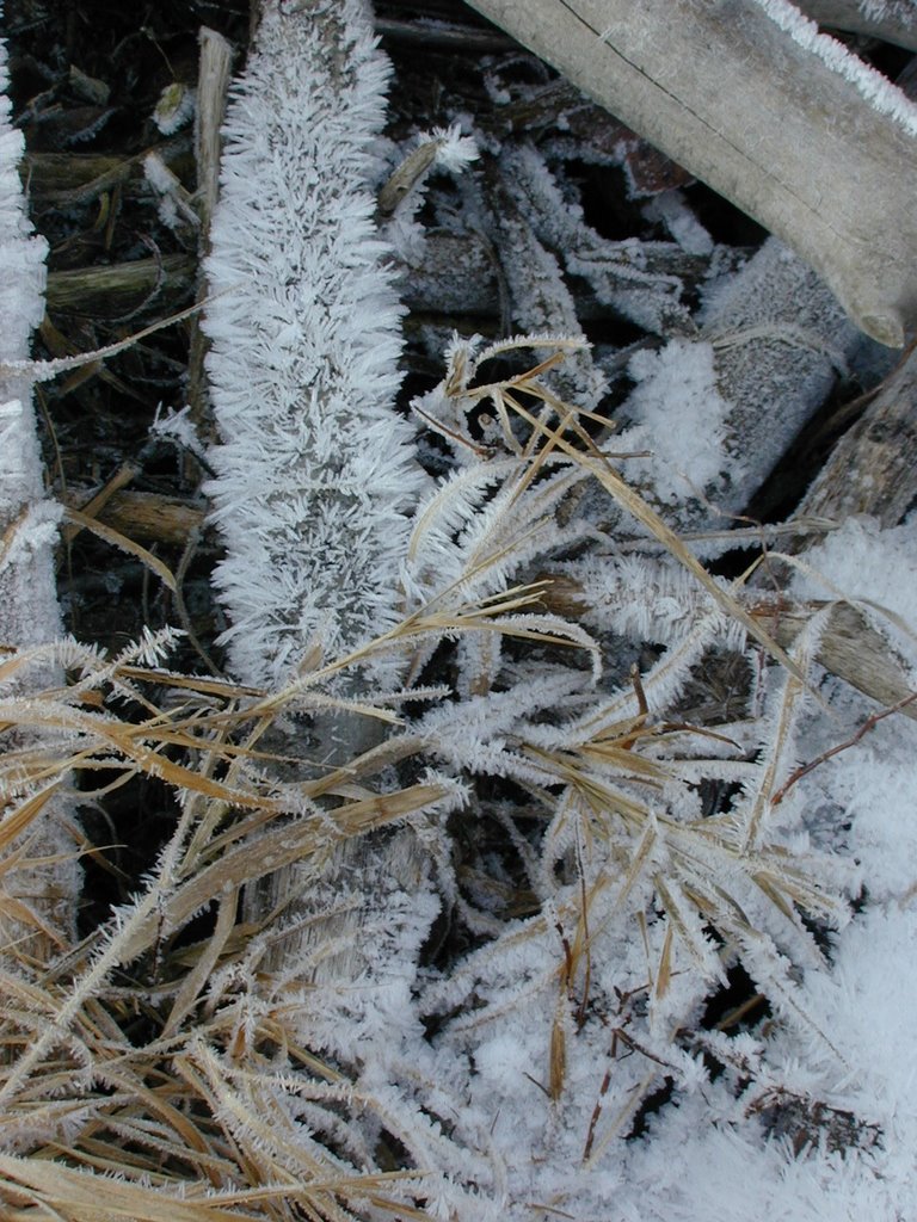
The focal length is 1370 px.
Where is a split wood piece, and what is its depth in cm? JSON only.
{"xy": [208, 202], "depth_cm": 71.0}
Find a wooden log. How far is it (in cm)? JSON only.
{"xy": [90, 171], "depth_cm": 76.8}
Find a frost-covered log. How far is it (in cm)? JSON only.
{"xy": [737, 388], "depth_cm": 74.7}
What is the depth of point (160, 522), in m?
0.71
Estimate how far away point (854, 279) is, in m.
0.64
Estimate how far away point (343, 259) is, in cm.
67.1
